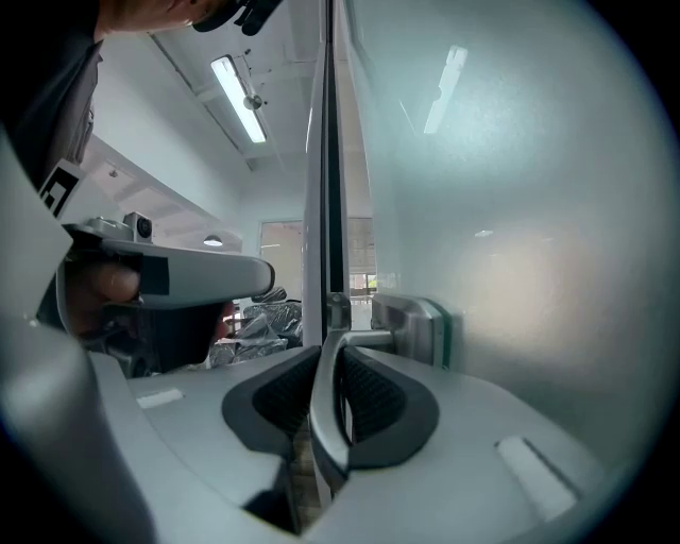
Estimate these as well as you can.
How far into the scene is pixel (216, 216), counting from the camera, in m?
Approximately 2.32 metres.

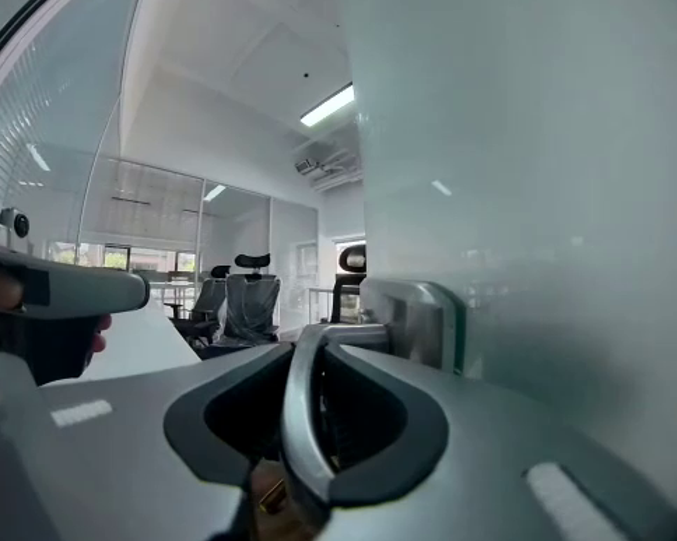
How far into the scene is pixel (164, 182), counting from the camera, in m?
Approximately 2.17 metres.

